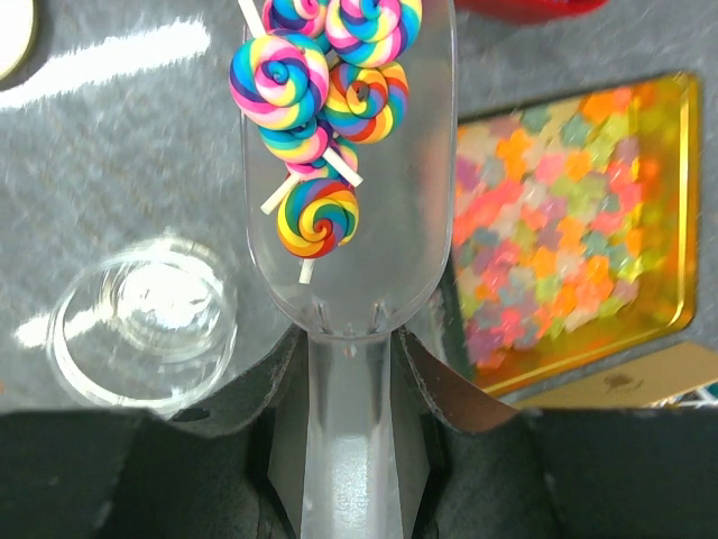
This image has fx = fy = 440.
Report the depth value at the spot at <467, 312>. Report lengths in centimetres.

29.7 centimetres, roughly.

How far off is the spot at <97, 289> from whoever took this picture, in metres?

Its depth is about 0.253 metres.

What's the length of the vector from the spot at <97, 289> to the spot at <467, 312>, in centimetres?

About 23.1 centimetres, straight-line.

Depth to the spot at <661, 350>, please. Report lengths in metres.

0.369 metres from the camera.

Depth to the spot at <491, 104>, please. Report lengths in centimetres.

Its depth is about 28.0 centimetres.

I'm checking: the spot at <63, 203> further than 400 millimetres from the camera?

Nope

